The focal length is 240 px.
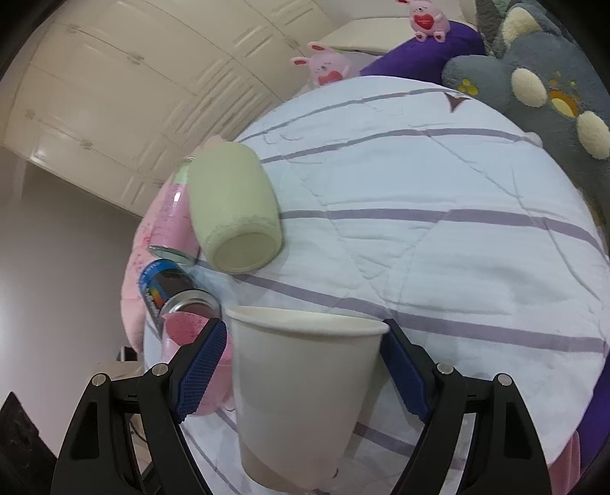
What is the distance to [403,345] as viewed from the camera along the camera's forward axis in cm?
8.7

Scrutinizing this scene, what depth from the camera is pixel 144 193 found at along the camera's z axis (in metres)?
1.686

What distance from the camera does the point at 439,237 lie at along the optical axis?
0.112 m

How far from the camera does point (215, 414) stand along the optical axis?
0.172 m

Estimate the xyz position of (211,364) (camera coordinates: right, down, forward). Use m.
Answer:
(-0.040, 0.047, 0.093)

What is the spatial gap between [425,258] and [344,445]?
4.27 inches

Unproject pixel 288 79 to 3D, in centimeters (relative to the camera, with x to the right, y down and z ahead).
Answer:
(-9.4, -142.1, 142.4)

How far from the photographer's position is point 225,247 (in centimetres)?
15.9

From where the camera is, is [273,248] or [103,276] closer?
[273,248]

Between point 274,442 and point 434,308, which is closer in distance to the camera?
point 274,442

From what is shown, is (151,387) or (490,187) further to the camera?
(490,187)

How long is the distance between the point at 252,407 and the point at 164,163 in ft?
6.738

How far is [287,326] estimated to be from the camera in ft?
0.247

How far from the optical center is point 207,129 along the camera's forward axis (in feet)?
5.030

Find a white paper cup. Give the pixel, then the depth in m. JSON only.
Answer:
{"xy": [300, 396], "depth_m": 0.077}

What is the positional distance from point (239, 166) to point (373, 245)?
12.3 centimetres

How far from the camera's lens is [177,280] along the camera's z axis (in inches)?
8.06

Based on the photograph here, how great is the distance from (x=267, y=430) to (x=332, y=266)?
0.105 metres
